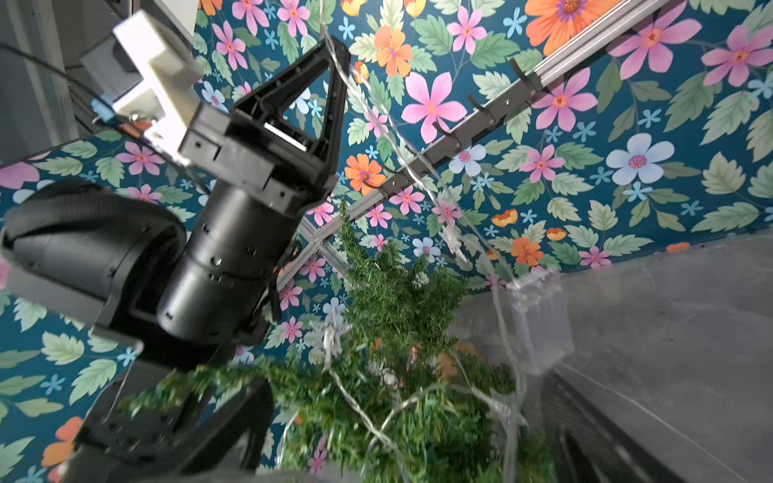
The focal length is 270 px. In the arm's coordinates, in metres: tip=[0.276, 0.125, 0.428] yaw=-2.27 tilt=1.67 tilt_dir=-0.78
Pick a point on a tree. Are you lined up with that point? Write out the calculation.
Tree: at (418, 418)
Spot straight below the gripper: below the picture
Offset right in the picture: about -0.052 m
Offset up in the picture: about 0.068 m
Picture right, in the arm's axes = (cos(yaw), sin(yaw)) = (cos(-2.27), sin(-2.27)) = (-0.644, -0.765)
Picture up, in the arm's axes = (-sin(yaw), cos(yaw)) = (0.765, -0.644)
Move = offset right * picture right + offset up * picture up = -0.052 * (-0.644, -0.765) + 0.068 * (0.765, -0.644) = (0.086, -0.004) m
Target = tip + move = (0.276, 0.125) + (0.086, -0.004) = (0.362, 0.121) m
Length of the move = sqrt(0.086^2 + (-0.004)^2) = 0.086 m
Lined up (within 0.02 m)? 0.086 >= 0.02, so no
